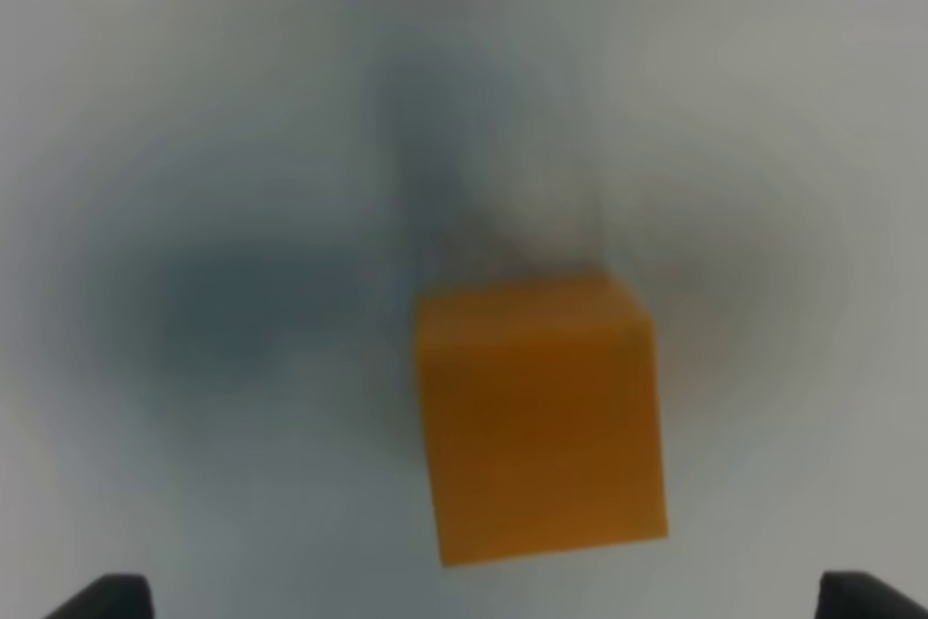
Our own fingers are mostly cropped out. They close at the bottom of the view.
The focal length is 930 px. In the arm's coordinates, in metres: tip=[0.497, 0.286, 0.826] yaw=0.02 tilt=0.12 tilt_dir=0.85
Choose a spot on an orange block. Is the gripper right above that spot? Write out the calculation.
Orange block: pixel (541, 405)
Going straight down, the gripper lands at: (469, 483)
Gap right in the picture ~ 0.011 m
Gap up in the picture ~ 0.013 m
Picture right, in the arm's axes = (cos(yaw), sin(yaw)) = (cos(0.02), sin(0.02)) = (1.000, 0.020)
Picture up, in the arm's axes = (-sin(yaw), cos(yaw)) = (-0.020, 1.000)
Move = gap right * picture right + gap up * picture up = 0.011 * (1.000, 0.020) + 0.013 * (-0.020, 1.000) = (0.011, 0.013) m
Goal = tip + move = (0.497, 0.286) + (0.011, 0.013) = (0.508, 0.299) m
Distance to move = sqrt(0.011**2 + 0.013**2) = 0.017 m
Lined up (within 0.02 m)? 0.017 < 0.02, so yes
